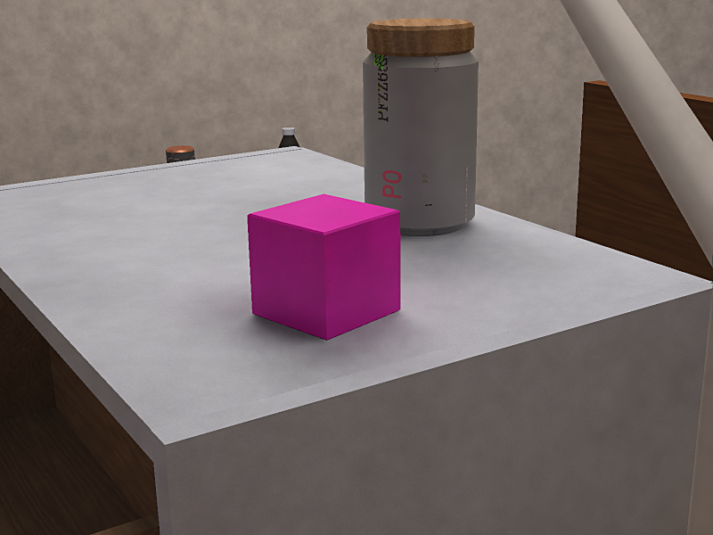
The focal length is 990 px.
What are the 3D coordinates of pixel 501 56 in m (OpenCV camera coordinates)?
(0.463, -0.674, 3.153)

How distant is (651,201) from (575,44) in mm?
2431

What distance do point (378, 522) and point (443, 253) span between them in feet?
0.551

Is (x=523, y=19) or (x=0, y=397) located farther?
(x=523, y=19)

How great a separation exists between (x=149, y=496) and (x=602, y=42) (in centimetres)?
36.6

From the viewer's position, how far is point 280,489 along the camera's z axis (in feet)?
1.116

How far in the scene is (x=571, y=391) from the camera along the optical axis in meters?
0.408

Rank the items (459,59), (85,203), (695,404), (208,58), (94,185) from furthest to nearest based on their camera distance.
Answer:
(208,58) > (94,185) > (85,203) > (459,59) > (695,404)

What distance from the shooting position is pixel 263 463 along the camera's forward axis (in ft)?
1.093

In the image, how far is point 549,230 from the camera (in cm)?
53.4

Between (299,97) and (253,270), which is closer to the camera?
(253,270)

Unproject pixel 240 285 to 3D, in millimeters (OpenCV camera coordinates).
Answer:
(-54, 8, 456)

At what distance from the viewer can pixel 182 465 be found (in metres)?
0.316

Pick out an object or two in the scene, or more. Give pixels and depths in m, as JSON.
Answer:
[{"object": "jar", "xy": [422, 122], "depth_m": 0.501}]

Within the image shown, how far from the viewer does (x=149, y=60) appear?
9.714ft

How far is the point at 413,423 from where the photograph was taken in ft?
1.198

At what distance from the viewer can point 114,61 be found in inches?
115.92

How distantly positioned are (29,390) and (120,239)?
0.640 feet
